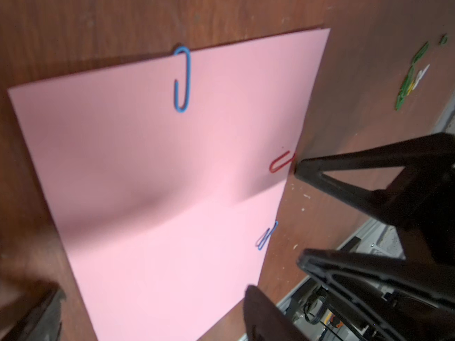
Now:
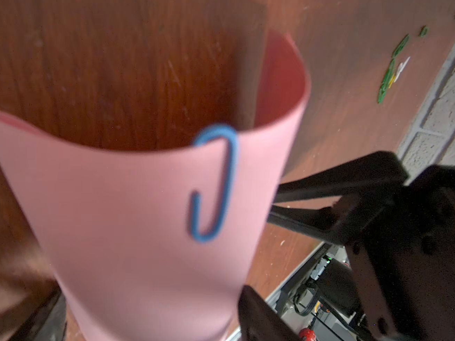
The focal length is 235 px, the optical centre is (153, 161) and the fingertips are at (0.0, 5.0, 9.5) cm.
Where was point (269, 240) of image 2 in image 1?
[282, 242]
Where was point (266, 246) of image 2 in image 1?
[278, 248]
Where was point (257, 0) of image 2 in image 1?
out of view
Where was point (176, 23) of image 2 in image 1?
[210, 14]
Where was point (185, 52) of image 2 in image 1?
[215, 42]
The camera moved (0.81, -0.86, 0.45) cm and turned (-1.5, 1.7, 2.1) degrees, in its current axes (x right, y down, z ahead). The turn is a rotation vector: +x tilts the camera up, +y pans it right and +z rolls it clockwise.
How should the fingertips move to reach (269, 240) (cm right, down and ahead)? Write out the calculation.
Same point in image 1: (282, 242)
Lens distortion: small, but non-square pixels can throw off triangulation
Depth by eye ≈ 21.3 cm
Right of the camera ≈ 10.5 cm
Down from the camera ≈ 6.7 cm
From the fingertips = (right, down, depth) − fingertips = (10.5, 6.7, 21.3) − (0.0, 5.0, 9.5) = (10.5, 1.7, 11.8) cm
If I closed now, would that point be between the fingertips? no
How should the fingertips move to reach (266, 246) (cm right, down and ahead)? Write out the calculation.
Same point in image 1: (278, 248)
Lens distortion: small
With the camera's turn undone = (278, 248) rotated by (1.5, -1.7, -2.1) degrees = (271, 235)
Shift in y = 235 − 246 = -11 px
Pixels from centre = 235 − 161 = 74 px
Depth = (focal length × move down − pixels from centre × move ahead) ÷ shift = (235 × (-0.86) − 74 × 0.45) ÷ (-11) = (-202.1 − 33.3) ÷ (-11) = -235.4 ÷ (-11) = 21.4 cm
Right of the camera ≈ 10.3 cm
Down from the camera ≈ 7.3 cm
From the fingertips = (right, down, depth) − fingertips = (10.3, 7.3, 21.4) − (0.0, 5.0, 9.5) = (10.3, 2.3, 11.9) cm
If I closed now, would that point be between the fingertips? no
